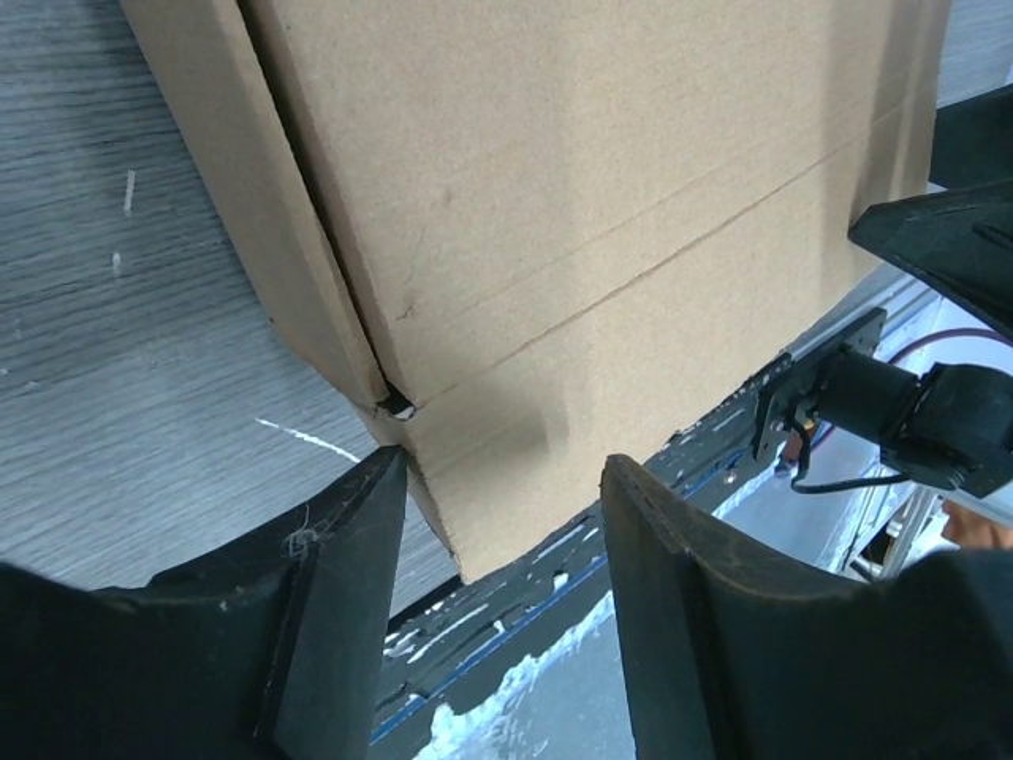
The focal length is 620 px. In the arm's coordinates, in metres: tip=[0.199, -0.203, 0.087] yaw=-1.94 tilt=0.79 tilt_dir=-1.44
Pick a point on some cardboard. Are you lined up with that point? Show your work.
Cardboard: pixel (581, 206)
Where the gripper would land if lowered vertically: (497, 453)
Error right in the image ≈ 0.022 m
Error up in the image ≈ 0.056 m
Image right, in the arm's axes = (cos(yaw), sin(yaw)) = (cos(-1.94), sin(-1.94)) = (-0.361, -0.933)
Image up, in the arm's axes = (-sin(yaw), cos(yaw)) = (0.933, -0.361)
Move = error right × image right + error up × image up = 0.022 × (-0.361, -0.933) + 0.056 × (0.933, -0.361) = (0.044, -0.041) m
Target = tip + move = (0.199, -0.203) + (0.044, -0.041) = (0.243, -0.244) m
Distance to move = √(0.044² + (-0.041)²) = 0.060 m
Lined up (within 0.02 m)? 0.060 ≥ 0.02, so no
